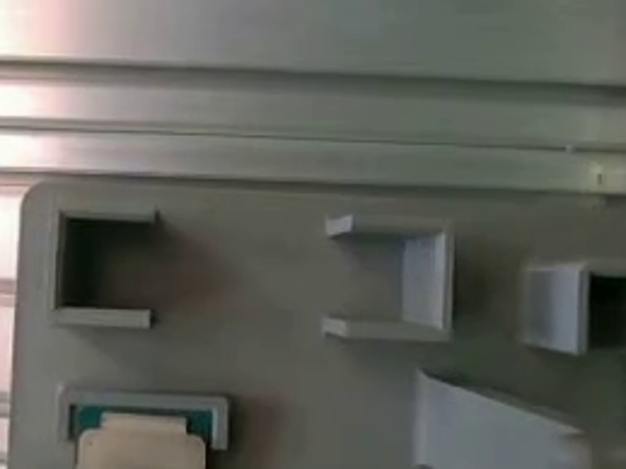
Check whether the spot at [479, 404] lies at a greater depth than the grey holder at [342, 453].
no
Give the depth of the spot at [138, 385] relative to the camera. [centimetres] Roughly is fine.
Somewhere near 33 centimetres.
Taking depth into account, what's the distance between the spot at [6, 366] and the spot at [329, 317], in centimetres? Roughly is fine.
11 centimetres or so.
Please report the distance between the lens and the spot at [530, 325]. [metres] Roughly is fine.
It's about 0.35 metres away.
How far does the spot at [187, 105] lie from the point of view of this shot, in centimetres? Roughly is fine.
That's 34 centimetres.
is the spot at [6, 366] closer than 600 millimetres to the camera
yes
